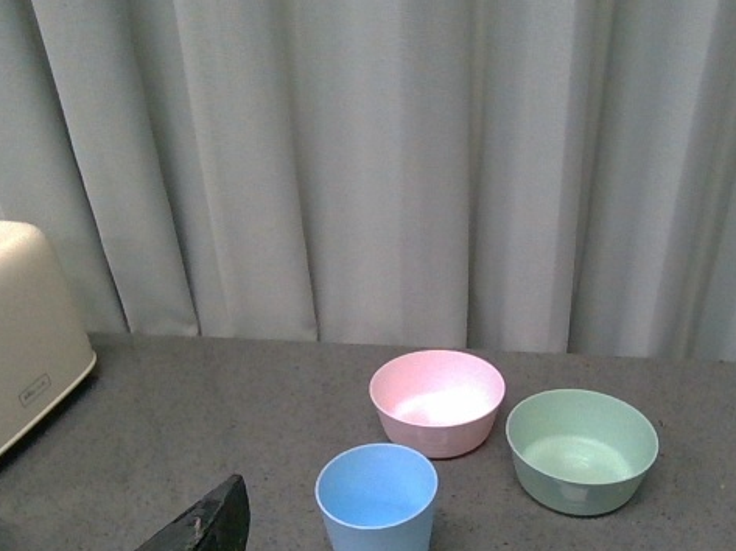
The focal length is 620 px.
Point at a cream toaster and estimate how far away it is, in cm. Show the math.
Position in the image: (3, 363)
Edge pixels: (18, 223), (18, 439)
Size in the image = 439 - 223 = 216 px
Real size ~ 19.5 cm
Depth = focal length * real size / size in the image = 620 * 19.5 / 216 = 56.0 cm
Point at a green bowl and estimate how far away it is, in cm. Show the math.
Position in the image: (579, 447)
Edge pixels: (512, 452), (658, 452)
Size in the image = 658 - 512 = 146 px
Real size ~ 11.5 cm
Depth = focal length * real size / size in the image = 620 * 11.5 / 146 = 48.8 cm
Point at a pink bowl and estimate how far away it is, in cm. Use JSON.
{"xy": [436, 400], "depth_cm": 60.0}
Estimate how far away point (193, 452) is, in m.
0.545
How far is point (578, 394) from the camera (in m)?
0.537
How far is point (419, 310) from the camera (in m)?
0.671
